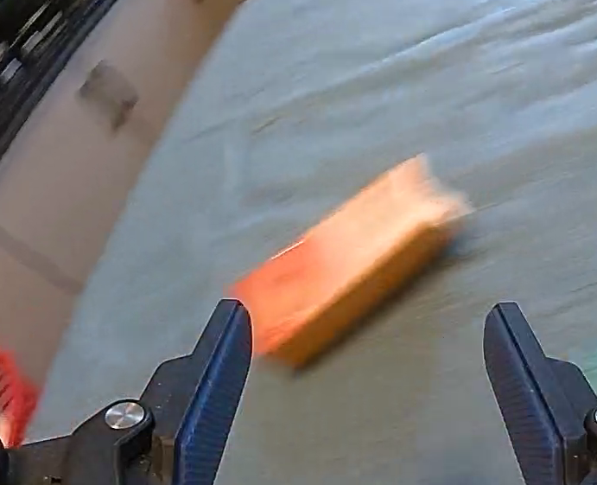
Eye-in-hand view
[request] Of pixel (175, 37) and pixel (379, 279), which lies nearer to the camera? Tell me briefly.
[reply] Pixel (379, 279) is in front.
[request] Looking from the camera, how much further away is pixel (24, 86) than pixel (152, 261)? Tell me briefly.
[reply] 57.0 cm behind.
[request] What depth would a depth sensor at the camera report for pixel (177, 12)? Tell me briefly.
[reply] 122.7 cm, roughly.
[request] If I drew a straight line from pixel (152, 261) to pixel (137, 470), how long would it be? Tell me briefly.
[reply] Somewhere around 30.0 cm.
[request] Report the point-to-point distance between pixel (175, 37) and pixel (177, 12). Tell me briefly.
[reply] About 7.1 cm, straight-line.
[request] How far away does pixel (464, 220) sit from the point where this was shot? Tell me briefly.
[reply] It's about 22.8 cm away.
[request] Give me the range from the camera to pixel (137, 470). Tell me briefly.
[reply] Depth: 7.6 cm.
[request] From pixel (464, 220), how far is pixel (24, 86)? Tell me briefly.
[reply] They're about 99.2 cm apart.
